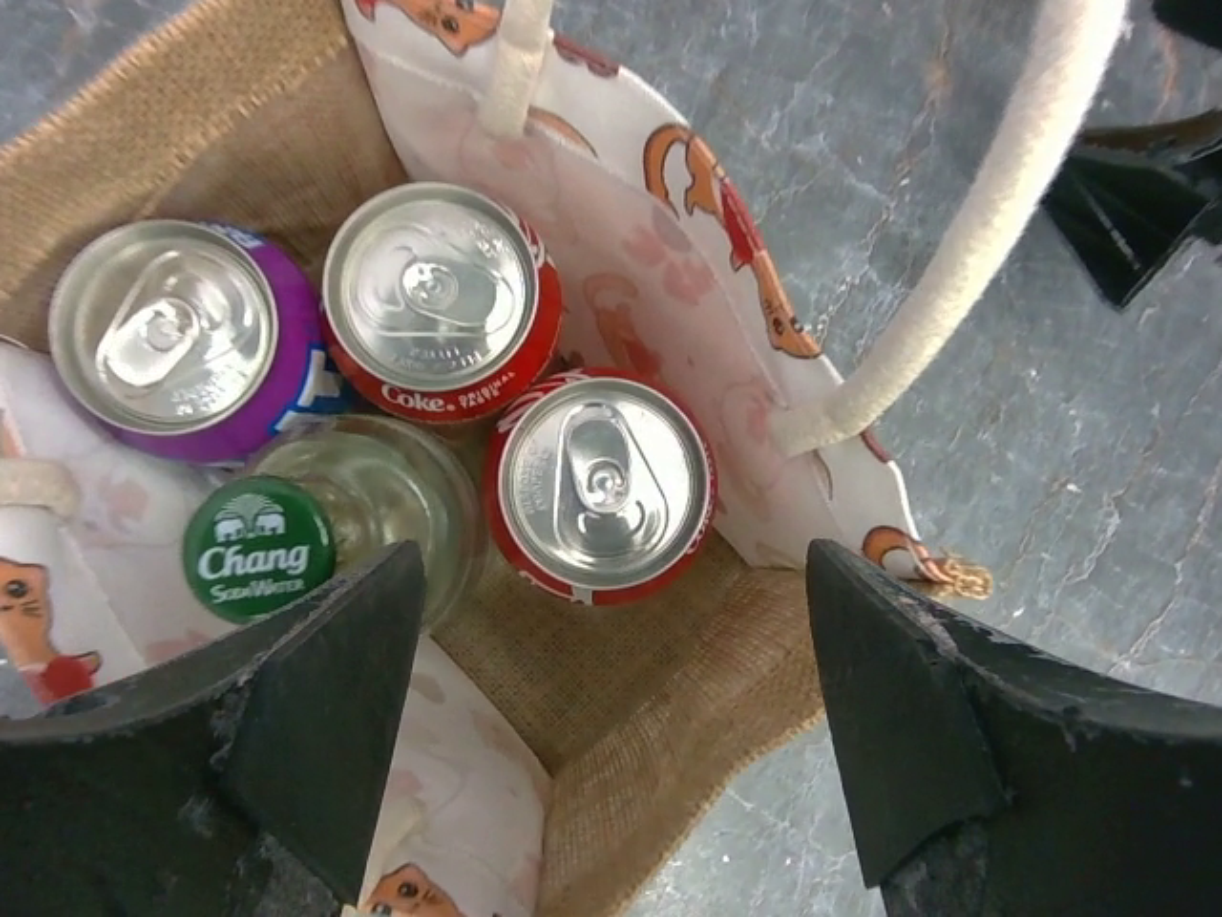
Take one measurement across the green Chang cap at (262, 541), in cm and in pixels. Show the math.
Actual size ≈ 2.6 cm
Edge pixels: (189, 587), (320, 505)
Size in pixels = √((320 - 189)² + (587 - 505)²) = 155 px
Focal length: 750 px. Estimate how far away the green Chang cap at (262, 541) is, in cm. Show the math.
Depth = focal length · actual size / size in pixels = 750 · 2.6 / 155 = 12.6 cm
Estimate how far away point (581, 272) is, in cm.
23.4
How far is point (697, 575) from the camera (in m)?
0.302
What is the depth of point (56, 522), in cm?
16.3
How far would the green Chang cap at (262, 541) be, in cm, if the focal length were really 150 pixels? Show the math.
Depth = focal length · actual size / size in pixels = 150 · 2.6 / 155 = 2.5 cm
